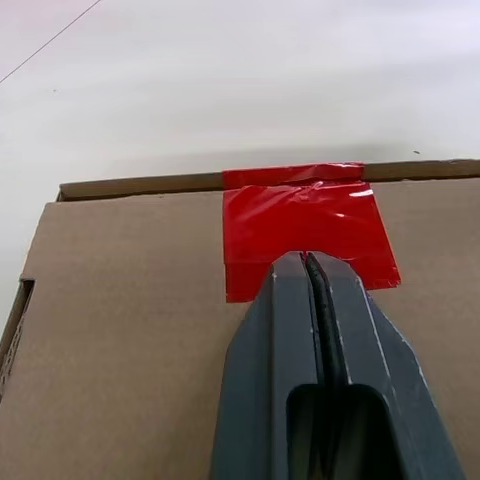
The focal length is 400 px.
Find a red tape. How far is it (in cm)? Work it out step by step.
Position in the image: (307, 221)
Edge pixels: (223, 237), (382, 222)
Apparent span = √((382 - 223)² + (237 - 222)²) = 160 px
Actual span ≈ 4.7 cm
Depth = focal length · actual span / apparent span = 400 · 4.7 / 160 = 11.8 cm
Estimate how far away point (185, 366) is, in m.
0.090
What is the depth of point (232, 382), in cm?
6.1
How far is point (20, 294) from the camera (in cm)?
10.5
